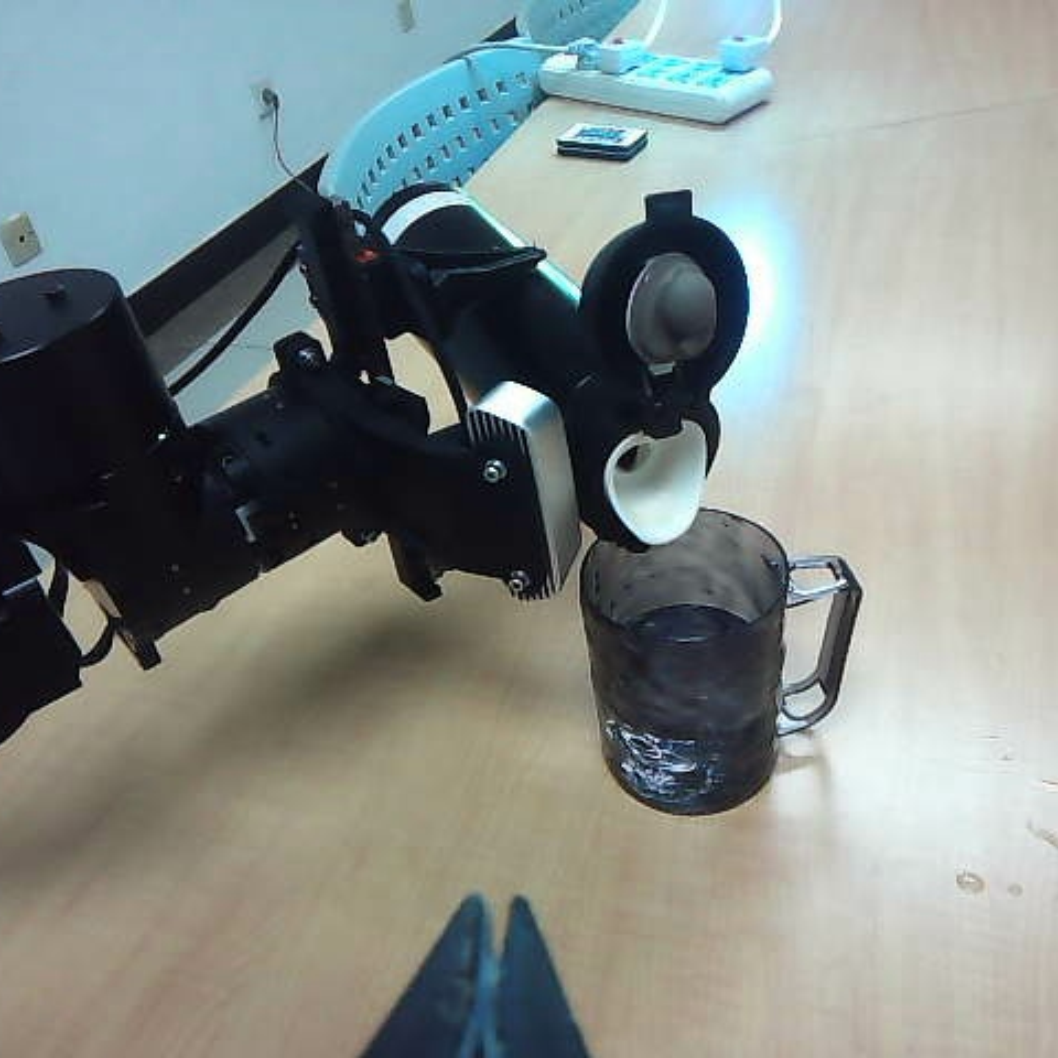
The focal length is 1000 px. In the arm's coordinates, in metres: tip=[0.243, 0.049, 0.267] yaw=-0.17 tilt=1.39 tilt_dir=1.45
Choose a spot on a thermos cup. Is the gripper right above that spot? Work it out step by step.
Thermos cup: at (521, 333)
Going straight down, the gripper lands: below the image
Offset right in the image: about -0.021 m
Offset up in the image: about 0.260 m
Image right, in the arm's axes = (cos(yaw), sin(yaw)) = (cos(-0.17), sin(-0.17)) = (0.986, -0.169)
Image up, in the arm's axes = (-sin(yaw), cos(yaw)) = (0.169, 0.986)
Move = offset right * image right + offset up * image up = -0.021 * (0.986, -0.169) + 0.260 * (0.169, 0.986) = (0.023, 0.260) m
New position = tip + move = (0.243, 0.049) + (0.023, 0.260) = (0.266, 0.309) m
Length of the move = sqrt(0.023^2 + 0.260^2) = 0.261 m
Lined up (within 0.02 m)? 0.261 >= 0.02, so no
